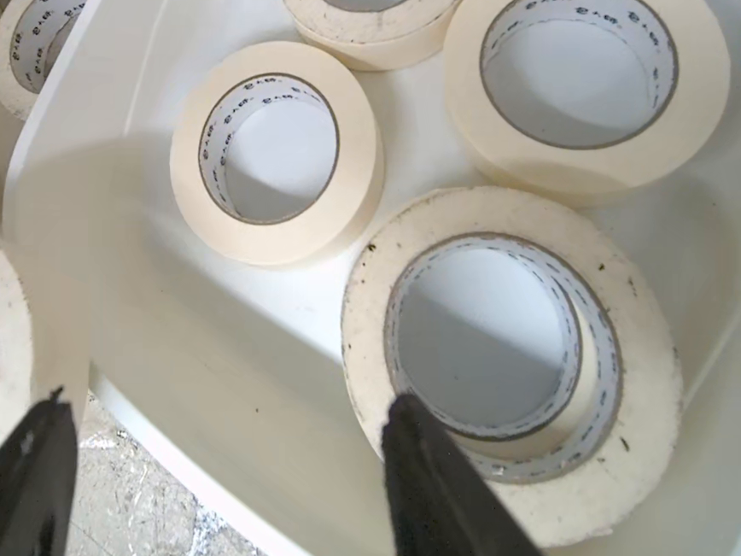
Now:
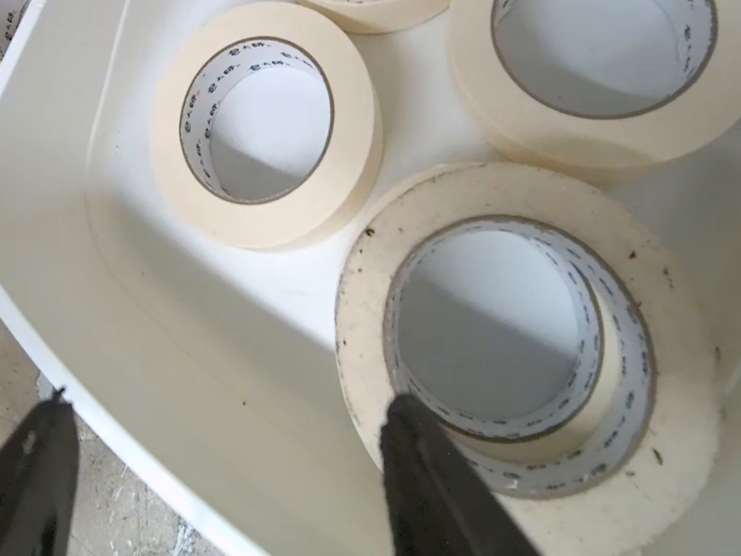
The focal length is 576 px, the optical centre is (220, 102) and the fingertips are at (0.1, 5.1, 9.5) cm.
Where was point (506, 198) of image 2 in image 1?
[492, 217]
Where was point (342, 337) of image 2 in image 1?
[347, 341]
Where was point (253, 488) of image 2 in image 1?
[267, 481]
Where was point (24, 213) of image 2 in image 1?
[58, 230]
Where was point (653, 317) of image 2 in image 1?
[620, 321]
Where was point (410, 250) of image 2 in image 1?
[407, 263]
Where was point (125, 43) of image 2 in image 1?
[149, 76]
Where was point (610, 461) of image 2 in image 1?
[585, 450]
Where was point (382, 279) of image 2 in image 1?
[382, 289]
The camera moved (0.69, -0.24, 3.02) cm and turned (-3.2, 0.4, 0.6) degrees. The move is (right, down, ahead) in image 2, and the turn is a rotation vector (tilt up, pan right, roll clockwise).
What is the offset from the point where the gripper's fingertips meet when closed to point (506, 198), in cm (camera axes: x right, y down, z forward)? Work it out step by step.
Match in image 1: (492, 217)
Lens distortion: small
Without the rotation = (492, 217) rotated by (3.2, -0.4, -0.6) degrees = (486, 181)
Disparity in x = 486 - 506 = -20 px
Pixels from centre = 486 - 220 = 266 px
Depth = (focal length * move right - pixels from centre * move ahead) / disparity = (576 * 0.69 - 266 * 3.02) / (-20) = (397.44 - 803.32) / (-20) = -405.88 / (-20) = 20.3 cm
Right of the camera ~ 10.1 cm
Down from the camera ~ 3.2 cm
From the fingertips = (right, down, depth) - fingertips = (10.1, 3.2, 20.3) - (0.1, 5.1, 9.5) = (10.0, -1.9, 10.8) cm
Between the fingers? no
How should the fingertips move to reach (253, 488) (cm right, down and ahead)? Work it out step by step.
Match in image 1: (267, 481)
Lens distortion: small
Without the rotation = (267, 481) rotated by (3.2, -0.4, -0.6) degrees = (265, 436)
Disparity in y = 436 - 488 = -52 px
Pixels from centre = 436 - 102 = 334 px
Depth = (focal length * move down - pixels from centre * move ahead) / disparity = (576 * (-0.24) - 334 * 3.02) / (-52) = (-138.24 - 1008.68) / (-52) = -1146.92 / (-52) = 22.1 cm
Right of the camera ~ 1.3 cm
Down from the camera ~ 13.8 cm
From the fingertips = (right, down, depth) - fingertips = (1.3, 13.8, 22.1) - (0.1, 5.1, 9.5) = (1.2, 8.7, 12.6) cm
Between the fingers? no
